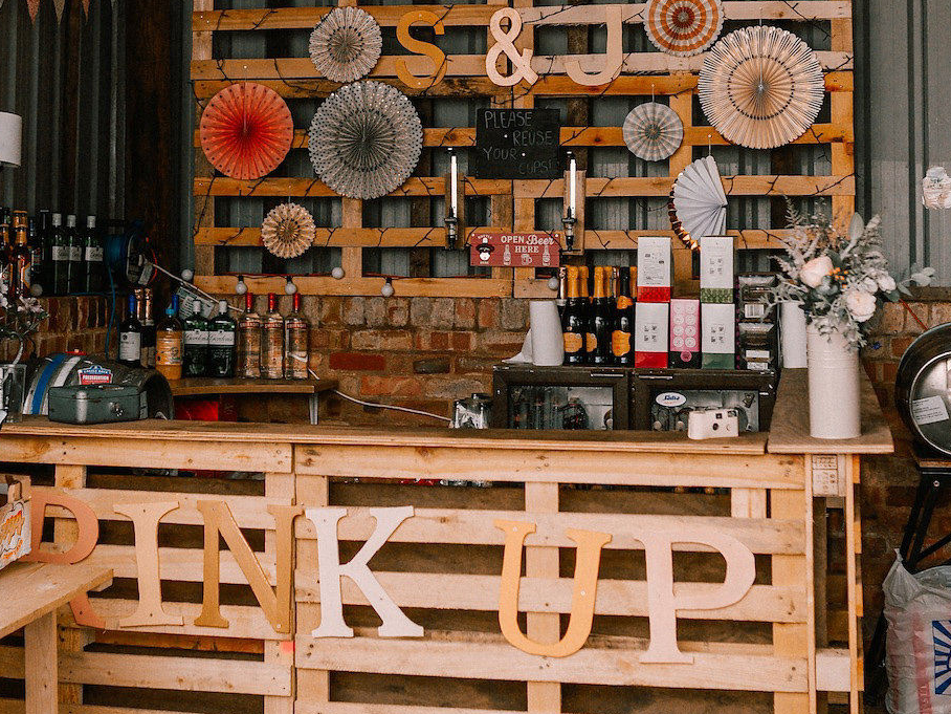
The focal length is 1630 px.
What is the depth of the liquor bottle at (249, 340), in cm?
675.0
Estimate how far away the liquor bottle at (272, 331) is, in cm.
670.7
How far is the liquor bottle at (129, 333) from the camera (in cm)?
637.9
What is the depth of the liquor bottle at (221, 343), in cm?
672.3
